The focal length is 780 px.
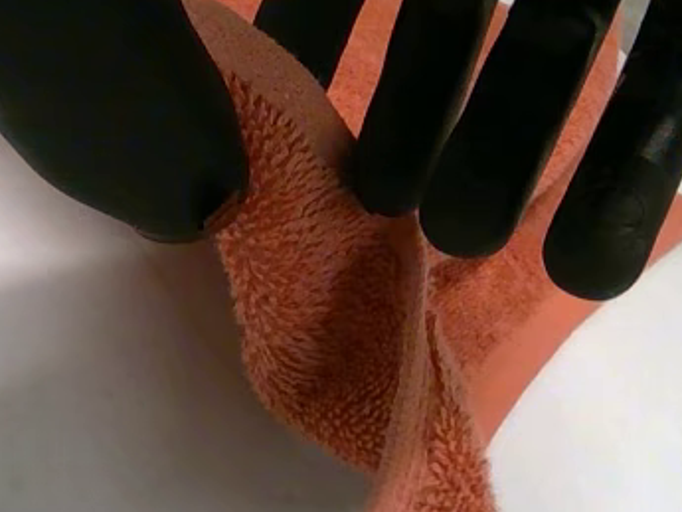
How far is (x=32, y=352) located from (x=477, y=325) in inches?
5.30

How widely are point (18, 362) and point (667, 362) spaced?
248mm

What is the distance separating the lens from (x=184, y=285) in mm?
191

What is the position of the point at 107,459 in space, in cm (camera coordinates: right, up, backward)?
(-4.6, -4.1, -15.5)

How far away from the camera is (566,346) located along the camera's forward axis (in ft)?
0.90

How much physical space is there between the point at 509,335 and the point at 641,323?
9.7cm

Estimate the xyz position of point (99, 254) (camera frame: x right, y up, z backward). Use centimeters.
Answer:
(-5.7, 0.0, -18.4)

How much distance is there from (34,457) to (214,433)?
1.50 inches

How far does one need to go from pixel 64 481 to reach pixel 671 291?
29.4 cm

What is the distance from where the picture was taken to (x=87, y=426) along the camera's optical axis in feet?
0.51

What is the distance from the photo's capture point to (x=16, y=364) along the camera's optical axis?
0.514 ft

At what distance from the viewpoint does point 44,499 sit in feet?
0.47

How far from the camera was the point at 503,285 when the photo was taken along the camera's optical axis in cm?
26.4

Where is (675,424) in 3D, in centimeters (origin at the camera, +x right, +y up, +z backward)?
(12.2, -6.1, -27.9)

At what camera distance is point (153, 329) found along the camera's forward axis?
17.9cm

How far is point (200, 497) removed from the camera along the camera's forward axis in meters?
0.16

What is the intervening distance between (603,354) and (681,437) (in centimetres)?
4.0

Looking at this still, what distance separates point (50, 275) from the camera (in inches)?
6.83
